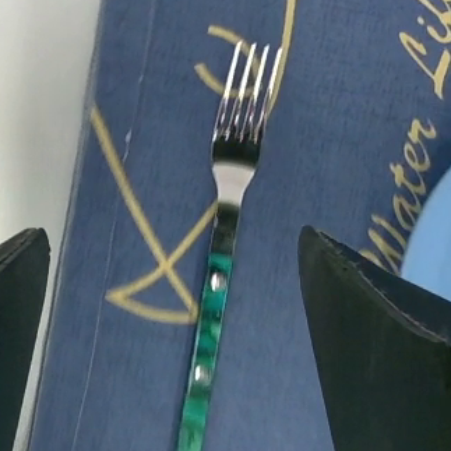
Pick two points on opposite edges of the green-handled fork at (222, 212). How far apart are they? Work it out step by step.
Real size ~ 18.8 cm
Endpoints: (178, 432), (256, 48)
Size in pixels = sqrt((256 - 178)**2 + (432 - 48)**2) = 392 px
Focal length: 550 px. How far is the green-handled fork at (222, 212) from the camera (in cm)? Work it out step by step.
Distance from the camera = focal length * real size / size in pixels = 550 * 18.8 / 392 = 26.4 cm
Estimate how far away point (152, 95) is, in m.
0.26
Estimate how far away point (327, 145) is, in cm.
26.3
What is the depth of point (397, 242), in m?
0.26
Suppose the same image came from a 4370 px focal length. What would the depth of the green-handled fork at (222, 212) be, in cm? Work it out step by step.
Distance from the camera = focal length * real size / size in pixels = 4370 * 18.8 / 392 = 209.6 cm
